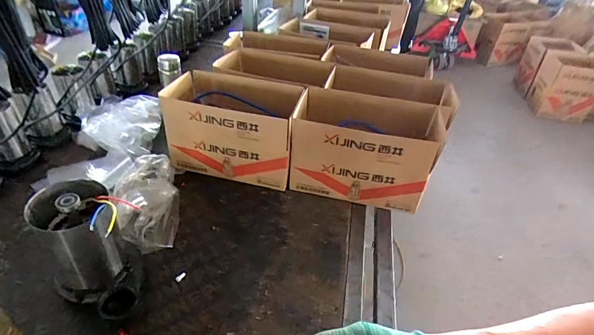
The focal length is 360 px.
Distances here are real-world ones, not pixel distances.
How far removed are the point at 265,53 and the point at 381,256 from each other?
0.69 m

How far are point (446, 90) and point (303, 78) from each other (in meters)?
0.46

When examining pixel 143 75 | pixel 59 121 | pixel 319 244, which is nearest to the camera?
pixel 319 244

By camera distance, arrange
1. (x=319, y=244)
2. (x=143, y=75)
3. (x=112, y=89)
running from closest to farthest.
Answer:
(x=319, y=244)
(x=112, y=89)
(x=143, y=75)

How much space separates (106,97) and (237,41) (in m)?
0.46

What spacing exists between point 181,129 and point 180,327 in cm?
45.9

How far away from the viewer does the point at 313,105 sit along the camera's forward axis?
98.7cm

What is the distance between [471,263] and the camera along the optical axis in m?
1.79

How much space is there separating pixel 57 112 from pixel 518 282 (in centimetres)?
208.6

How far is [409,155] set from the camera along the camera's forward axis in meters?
0.81

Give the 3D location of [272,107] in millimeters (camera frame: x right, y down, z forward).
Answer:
(-72, -173, 1041)

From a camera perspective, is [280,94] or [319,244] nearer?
[319,244]

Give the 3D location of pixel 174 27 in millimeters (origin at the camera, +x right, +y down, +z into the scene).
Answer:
(-484, -552, 1420)

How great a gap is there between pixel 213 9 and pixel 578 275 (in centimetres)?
222.3

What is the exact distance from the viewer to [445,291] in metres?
1.75

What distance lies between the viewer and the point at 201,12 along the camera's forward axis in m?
1.62

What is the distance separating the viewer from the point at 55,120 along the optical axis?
102.0 cm

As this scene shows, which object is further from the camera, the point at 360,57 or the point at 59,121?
the point at 360,57

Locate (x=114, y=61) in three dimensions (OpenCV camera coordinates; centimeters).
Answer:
(-60.3, -35.0, 119.1)

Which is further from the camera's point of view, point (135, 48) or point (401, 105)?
point (135, 48)

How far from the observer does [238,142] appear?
0.88 metres

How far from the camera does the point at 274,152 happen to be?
87.8 centimetres

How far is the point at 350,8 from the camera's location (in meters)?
1.59
